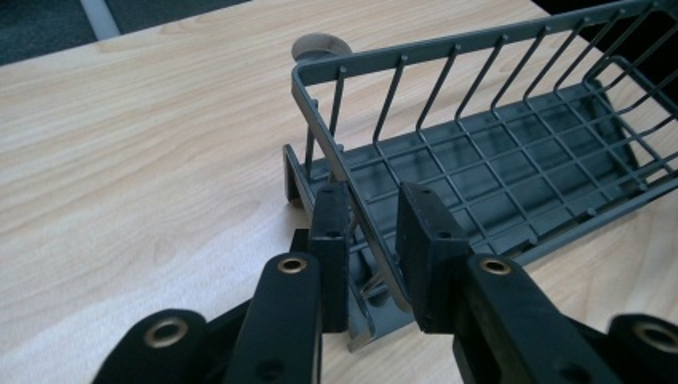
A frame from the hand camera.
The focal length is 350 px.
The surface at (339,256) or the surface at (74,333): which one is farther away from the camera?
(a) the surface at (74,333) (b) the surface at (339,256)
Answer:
a
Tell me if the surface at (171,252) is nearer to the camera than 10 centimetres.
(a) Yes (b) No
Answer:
b
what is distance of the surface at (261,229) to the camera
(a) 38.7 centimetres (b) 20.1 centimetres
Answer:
b
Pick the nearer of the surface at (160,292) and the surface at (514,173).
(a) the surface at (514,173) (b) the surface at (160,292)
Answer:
b
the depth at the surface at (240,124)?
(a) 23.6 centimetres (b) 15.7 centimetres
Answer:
a
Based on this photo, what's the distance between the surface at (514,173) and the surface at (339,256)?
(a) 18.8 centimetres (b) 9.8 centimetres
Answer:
a
